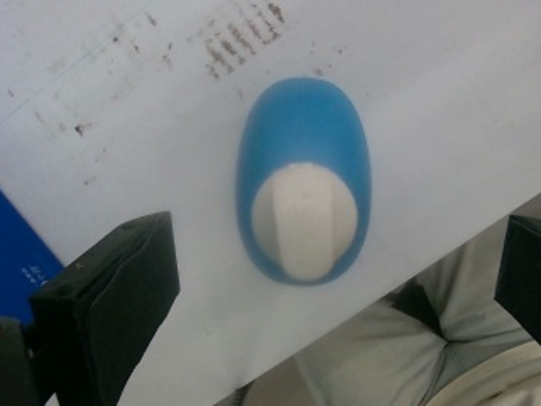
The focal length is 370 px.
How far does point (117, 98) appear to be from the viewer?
29.8 centimetres

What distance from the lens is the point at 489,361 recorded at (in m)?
0.42

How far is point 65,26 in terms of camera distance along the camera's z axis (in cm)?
29.3

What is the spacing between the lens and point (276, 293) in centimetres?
31.5

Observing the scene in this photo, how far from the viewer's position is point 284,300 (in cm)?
31.6

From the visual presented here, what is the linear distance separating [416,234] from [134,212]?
0.771 ft

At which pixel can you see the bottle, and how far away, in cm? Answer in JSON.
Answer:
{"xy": [305, 181], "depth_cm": 10.6}

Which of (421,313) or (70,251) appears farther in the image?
(421,313)

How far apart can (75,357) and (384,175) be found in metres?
0.27

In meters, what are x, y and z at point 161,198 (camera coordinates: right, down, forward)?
(-0.088, -0.003, 0.308)

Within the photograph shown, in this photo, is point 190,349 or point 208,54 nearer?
point 208,54

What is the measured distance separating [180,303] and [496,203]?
28.0cm

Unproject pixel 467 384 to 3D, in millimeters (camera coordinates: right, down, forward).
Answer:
(235, 218, 418)

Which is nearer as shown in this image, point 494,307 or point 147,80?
point 147,80

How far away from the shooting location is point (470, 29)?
27.0 centimetres

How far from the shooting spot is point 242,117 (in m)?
0.29

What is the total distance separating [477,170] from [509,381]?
0.28 m

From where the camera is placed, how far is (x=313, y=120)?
4.99 inches
